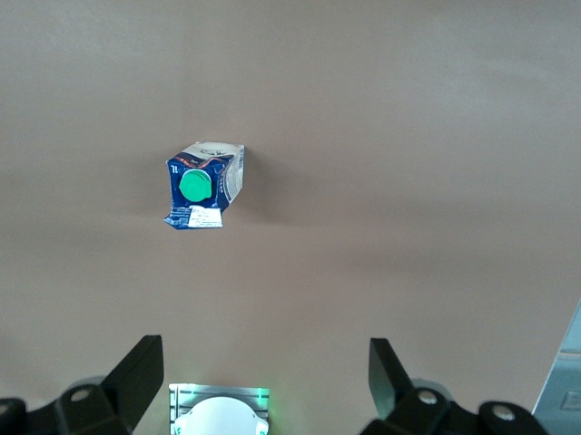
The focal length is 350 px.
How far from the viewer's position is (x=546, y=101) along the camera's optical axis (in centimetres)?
54.9

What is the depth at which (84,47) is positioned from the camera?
49.5 cm

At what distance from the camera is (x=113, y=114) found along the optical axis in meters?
0.525

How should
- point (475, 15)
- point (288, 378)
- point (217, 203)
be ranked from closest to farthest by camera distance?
point (217, 203)
point (475, 15)
point (288, 378)

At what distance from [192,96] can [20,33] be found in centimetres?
24.4

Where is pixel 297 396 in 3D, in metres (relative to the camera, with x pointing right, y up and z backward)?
(0.009, -0.360, -0.707)

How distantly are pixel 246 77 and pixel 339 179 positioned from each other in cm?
21.3

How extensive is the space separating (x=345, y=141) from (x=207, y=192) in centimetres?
26.9

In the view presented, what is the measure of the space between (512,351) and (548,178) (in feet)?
1.149

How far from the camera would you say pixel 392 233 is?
0.605 meters

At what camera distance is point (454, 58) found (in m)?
0.523

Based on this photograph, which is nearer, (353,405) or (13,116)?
(13,116)

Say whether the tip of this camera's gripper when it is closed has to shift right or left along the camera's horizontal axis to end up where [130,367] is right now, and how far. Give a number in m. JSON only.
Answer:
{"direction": "left", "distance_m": 0.046}

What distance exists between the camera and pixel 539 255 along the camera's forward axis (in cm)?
63.2

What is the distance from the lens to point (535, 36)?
51.9cm

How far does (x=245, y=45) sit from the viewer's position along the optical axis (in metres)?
0.504

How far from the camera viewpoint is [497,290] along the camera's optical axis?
651 mm

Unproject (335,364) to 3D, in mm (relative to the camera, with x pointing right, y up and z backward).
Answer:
(84, -287, -687)

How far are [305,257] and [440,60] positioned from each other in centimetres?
37.6

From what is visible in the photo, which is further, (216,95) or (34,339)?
(34,339)

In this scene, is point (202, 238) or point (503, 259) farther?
point (503, 259)

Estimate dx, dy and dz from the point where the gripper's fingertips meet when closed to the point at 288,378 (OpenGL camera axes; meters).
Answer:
(0.002, -0.256, -0.528)

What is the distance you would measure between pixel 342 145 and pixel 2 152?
0.525 metres

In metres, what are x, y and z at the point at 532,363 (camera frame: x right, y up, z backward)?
(0.489, -0.296, -0.709)

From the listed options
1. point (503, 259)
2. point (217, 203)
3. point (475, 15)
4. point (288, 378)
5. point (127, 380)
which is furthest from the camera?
point (288, 378)

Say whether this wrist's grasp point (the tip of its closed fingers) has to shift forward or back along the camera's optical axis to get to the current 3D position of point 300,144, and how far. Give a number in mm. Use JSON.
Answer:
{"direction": "forward", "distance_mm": 388}

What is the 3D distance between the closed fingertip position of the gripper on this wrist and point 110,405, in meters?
0.072
